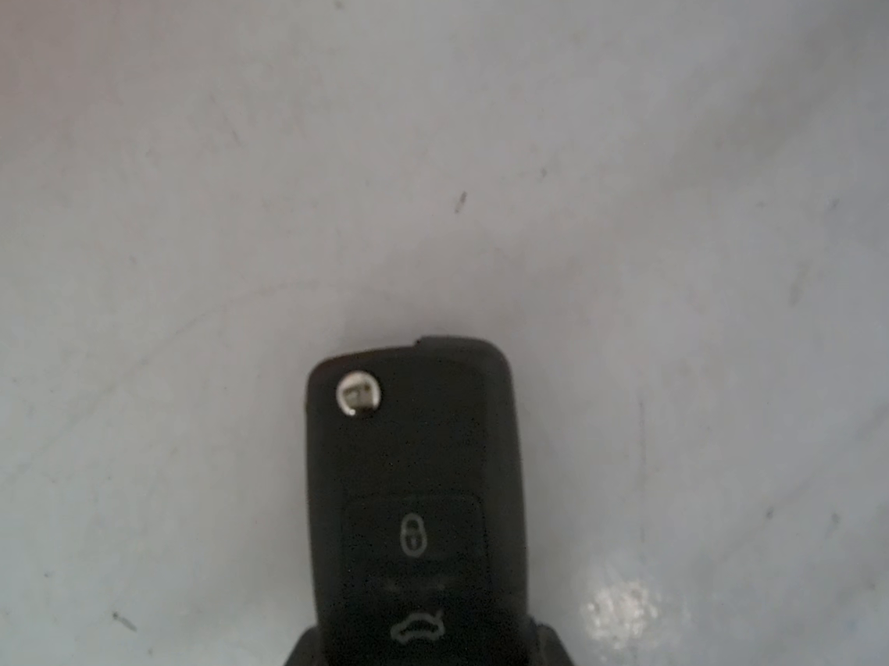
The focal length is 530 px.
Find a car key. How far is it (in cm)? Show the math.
Pixel: (415, 457)
Endpoints: (312, 560), (526, 548)
Size in the image = √((526 − 312)² + (560 − 548)²) = 214 px
True size ≈ 3.3 cm
Depth = focal length × true size / size in the image = 530 × 3.3 / 214 = 8.2 cm
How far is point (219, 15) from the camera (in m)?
0.09
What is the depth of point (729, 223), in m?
0.09
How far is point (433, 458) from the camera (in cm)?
8.0
